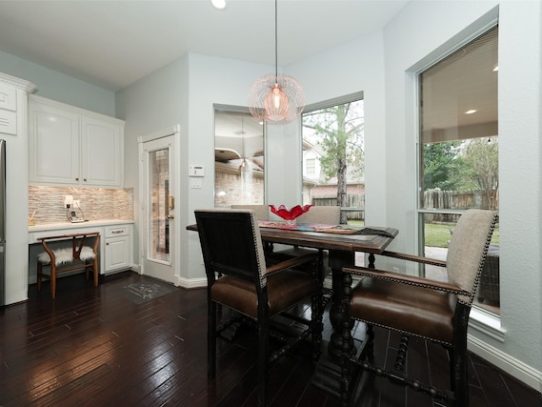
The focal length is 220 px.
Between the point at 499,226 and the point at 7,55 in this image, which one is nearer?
the point at 499,226

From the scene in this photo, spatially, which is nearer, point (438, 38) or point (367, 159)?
point (438, 38)

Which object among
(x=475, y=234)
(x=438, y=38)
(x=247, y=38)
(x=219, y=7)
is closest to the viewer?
(x=475, y=234)

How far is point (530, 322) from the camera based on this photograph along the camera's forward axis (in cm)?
130

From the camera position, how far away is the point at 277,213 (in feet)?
6.54

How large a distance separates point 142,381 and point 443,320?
1.76 m

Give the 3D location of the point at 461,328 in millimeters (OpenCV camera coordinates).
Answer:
(840, 547, 932)

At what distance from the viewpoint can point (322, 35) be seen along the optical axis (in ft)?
8.83

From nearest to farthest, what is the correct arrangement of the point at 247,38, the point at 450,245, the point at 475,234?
the point at 475,234 → the point at 450,245 → the point at 247,38

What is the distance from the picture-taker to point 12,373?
1537 millimetres

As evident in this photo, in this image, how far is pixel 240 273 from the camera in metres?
1.26

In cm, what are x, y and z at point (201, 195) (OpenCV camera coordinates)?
(-94, -11, 309)

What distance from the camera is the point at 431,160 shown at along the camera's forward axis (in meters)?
2.18

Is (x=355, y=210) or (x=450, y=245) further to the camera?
(x=355, y=210)

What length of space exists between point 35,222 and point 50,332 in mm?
2069

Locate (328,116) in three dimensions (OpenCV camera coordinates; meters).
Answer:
(0.84, -1.25, 3.14)

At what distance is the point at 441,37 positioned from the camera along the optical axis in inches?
73.2

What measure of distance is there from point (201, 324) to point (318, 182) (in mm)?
2254

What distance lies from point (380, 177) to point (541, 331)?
1722mm

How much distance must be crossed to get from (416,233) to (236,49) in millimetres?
3197

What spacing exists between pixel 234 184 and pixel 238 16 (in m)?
2.01

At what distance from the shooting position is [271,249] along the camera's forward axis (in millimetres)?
2561

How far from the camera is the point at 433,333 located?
3.27 ft
